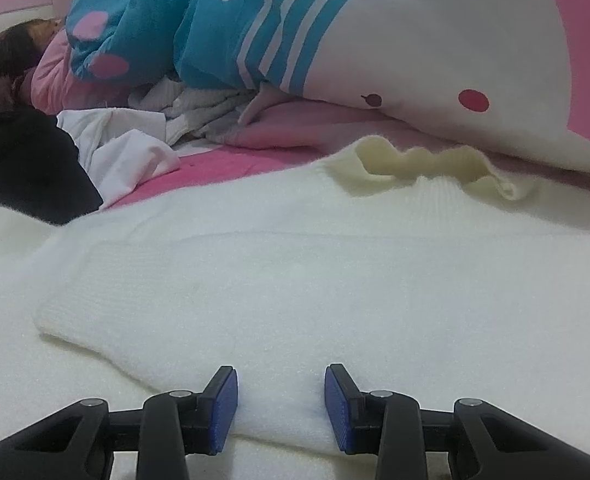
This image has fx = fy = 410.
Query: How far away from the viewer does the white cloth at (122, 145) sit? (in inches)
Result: 15.7
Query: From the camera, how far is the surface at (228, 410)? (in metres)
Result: 0.112
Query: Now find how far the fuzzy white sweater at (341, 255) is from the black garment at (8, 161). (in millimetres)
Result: 317
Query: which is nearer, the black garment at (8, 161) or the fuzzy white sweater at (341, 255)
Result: fuzzy white sweater
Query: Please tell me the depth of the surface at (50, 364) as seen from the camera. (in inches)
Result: 6.8
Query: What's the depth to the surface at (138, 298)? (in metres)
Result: 0.202
